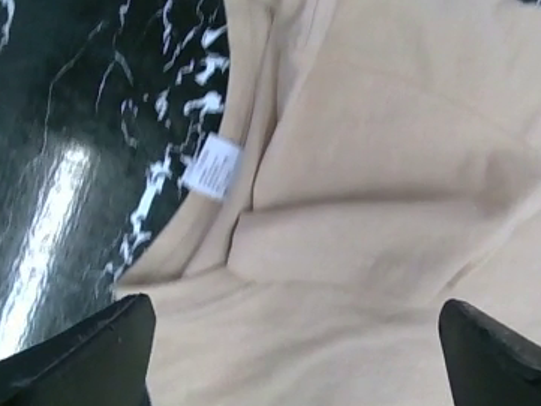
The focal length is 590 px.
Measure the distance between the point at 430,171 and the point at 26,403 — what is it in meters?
0.298

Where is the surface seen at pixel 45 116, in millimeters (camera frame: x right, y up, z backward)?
(-116, 45, -312)

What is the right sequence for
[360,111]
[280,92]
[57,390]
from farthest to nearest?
[360,111] > [280,92] > [57,390]

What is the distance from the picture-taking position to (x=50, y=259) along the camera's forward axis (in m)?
0.317

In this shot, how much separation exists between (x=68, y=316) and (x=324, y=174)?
161mm

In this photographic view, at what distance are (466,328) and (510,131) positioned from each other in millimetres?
261

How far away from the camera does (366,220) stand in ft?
1.121

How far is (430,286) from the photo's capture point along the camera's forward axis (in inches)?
13.78

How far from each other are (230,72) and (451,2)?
13.6 cm

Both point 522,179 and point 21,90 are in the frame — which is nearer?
point 21,90

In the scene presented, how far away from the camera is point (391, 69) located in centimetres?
33.6

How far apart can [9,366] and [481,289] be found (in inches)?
12.36

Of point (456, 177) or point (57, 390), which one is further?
point (456, 177)

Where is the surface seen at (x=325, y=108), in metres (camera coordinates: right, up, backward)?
(0.031, 0.052, -0.329)

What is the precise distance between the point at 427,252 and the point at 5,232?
0.237 m

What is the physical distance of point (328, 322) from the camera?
1.123ft

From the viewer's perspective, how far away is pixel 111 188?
320 mm

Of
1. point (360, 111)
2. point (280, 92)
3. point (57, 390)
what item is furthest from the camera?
point (360, 111)

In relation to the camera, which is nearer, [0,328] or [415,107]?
[0,328]

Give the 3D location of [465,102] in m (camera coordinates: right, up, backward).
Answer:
(0.116, 0.060, -0.346)

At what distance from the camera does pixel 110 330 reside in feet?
0.385

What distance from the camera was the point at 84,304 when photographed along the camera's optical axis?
32.1 cm

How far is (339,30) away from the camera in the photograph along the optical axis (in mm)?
329
